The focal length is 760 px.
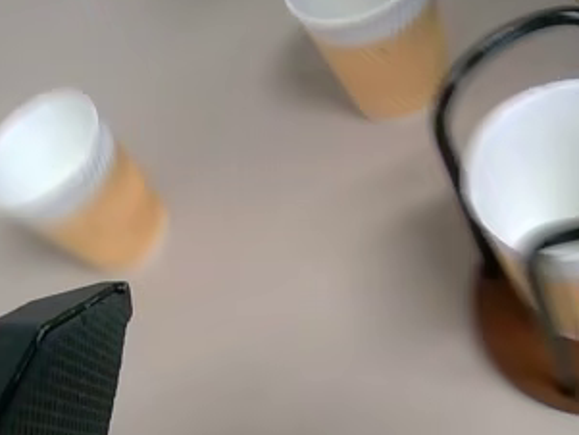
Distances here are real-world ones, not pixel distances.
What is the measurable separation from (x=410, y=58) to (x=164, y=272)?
17.0cm

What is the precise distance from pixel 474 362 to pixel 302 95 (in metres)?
0.193

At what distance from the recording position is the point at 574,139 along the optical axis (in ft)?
0.802

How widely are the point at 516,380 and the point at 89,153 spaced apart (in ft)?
0.728

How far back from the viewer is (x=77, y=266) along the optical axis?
0.439 m

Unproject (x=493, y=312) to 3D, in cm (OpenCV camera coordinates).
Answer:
(8.4, 3.9, 31.0)

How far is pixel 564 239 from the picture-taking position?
201 mm

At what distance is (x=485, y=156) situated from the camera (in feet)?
0.814

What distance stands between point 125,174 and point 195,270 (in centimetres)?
6.2

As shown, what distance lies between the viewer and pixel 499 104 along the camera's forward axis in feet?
1.251

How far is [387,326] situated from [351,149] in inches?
4.20

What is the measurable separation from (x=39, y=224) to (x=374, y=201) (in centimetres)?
16.4

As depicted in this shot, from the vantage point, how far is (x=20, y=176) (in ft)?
1.321

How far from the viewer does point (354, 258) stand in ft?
1.201

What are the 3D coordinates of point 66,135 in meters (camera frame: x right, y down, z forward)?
(-0.115, -0.042, 0.395)

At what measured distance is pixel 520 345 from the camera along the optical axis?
0.976 ft

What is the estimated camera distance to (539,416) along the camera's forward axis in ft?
0.960

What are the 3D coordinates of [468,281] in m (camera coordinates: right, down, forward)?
(0.080, 0.029, 0.336)
